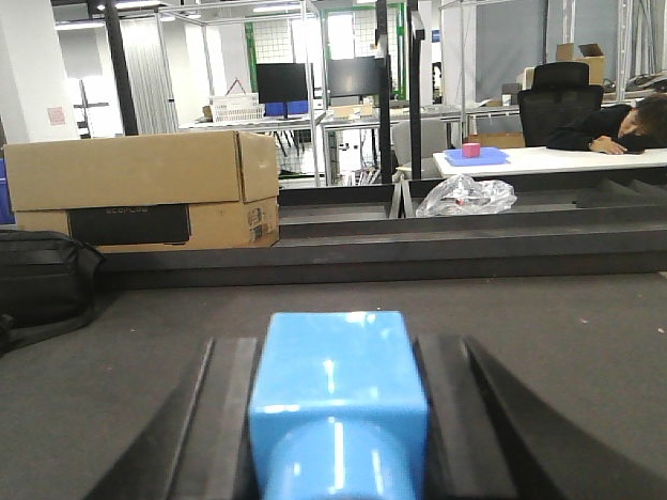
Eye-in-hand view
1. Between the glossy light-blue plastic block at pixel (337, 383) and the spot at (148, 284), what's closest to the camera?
glossy light-blue plastic block at pixel (337, 383)
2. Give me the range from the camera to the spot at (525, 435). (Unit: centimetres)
7.9
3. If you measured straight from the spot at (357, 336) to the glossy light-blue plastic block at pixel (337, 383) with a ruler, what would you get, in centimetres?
1.5
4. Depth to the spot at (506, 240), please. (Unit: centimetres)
90.9
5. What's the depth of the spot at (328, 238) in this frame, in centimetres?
115.6
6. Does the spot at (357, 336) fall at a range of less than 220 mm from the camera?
Yes.
